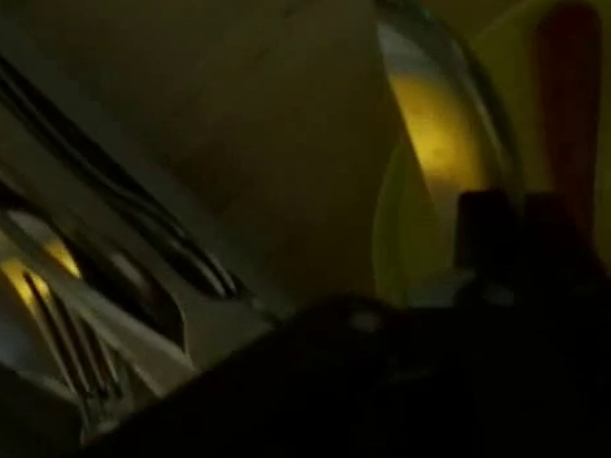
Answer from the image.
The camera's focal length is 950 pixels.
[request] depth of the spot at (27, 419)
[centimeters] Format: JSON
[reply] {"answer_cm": 34.7}
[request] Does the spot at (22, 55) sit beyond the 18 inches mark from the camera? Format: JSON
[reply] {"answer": false}
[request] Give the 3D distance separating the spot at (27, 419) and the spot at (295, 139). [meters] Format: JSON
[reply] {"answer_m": 0.140}
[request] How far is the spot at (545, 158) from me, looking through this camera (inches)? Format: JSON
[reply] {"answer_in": 12.9}
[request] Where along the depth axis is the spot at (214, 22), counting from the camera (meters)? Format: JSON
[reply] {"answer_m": 0.290}
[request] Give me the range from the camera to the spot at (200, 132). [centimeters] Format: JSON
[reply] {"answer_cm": 30.8}
